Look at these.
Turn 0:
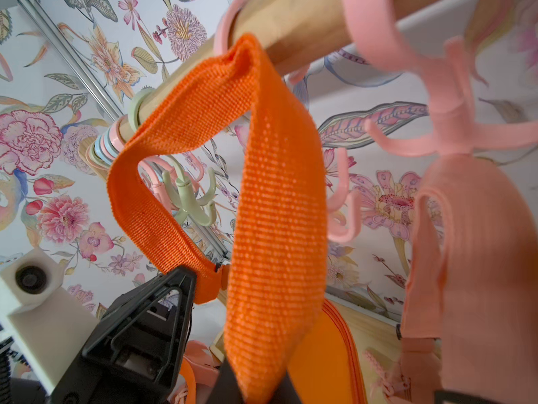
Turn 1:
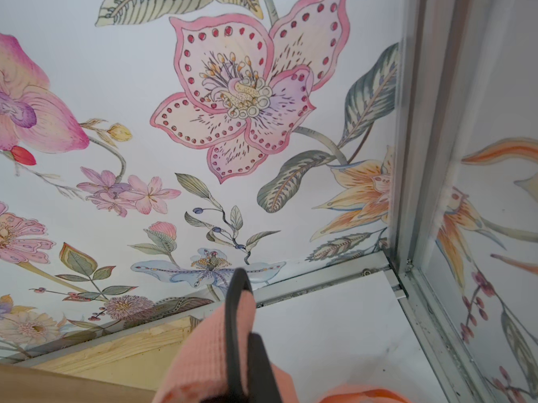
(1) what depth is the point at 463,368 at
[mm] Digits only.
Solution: 363
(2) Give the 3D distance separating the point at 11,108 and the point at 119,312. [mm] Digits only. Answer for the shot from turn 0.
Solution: 736
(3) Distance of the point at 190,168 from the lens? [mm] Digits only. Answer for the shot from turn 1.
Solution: 269
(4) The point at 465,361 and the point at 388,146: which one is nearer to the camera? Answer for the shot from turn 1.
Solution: point at 388,146
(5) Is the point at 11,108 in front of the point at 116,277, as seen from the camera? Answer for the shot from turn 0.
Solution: yep
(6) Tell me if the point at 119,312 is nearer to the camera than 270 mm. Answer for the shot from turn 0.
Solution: yep
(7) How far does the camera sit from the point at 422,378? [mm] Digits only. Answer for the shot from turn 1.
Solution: 333
